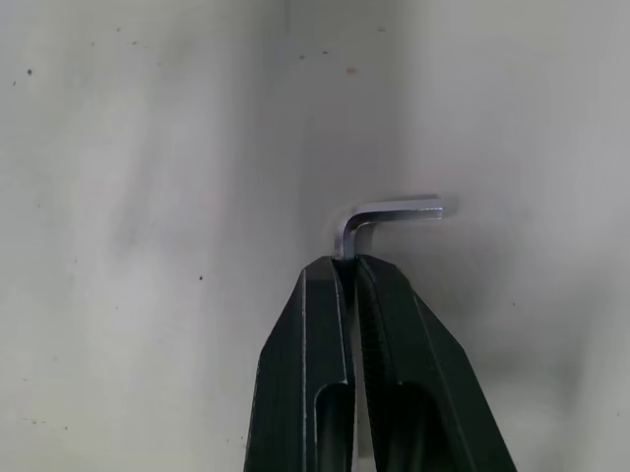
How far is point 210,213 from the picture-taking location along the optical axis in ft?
0.341

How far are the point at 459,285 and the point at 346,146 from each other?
4.5cm

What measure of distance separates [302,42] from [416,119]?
1.34 inches

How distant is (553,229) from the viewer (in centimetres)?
9.3

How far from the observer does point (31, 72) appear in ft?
0.347

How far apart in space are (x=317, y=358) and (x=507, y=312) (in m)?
0.058

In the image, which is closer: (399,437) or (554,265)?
(399,437)

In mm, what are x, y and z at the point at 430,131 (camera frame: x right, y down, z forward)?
(29, -25, 94)

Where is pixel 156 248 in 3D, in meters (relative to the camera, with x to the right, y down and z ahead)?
(-0.043, 0.004, 0.107)

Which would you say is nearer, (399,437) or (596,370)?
(399,437)

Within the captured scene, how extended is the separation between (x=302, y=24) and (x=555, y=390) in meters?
0.112

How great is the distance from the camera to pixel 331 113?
9.7cm

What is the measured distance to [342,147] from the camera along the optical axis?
0.098 metres

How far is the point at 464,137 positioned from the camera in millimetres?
93

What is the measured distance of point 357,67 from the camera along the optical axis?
95 millimetres

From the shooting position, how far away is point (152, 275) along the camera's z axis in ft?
0.356

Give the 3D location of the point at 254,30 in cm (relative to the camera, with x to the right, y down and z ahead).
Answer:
(-1.4, -5.1, 9.7)

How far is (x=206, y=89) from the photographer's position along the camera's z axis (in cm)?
10.0

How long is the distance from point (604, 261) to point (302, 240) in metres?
0.074

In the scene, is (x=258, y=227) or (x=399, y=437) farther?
(x=258, y=227)

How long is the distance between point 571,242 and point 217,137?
92mm
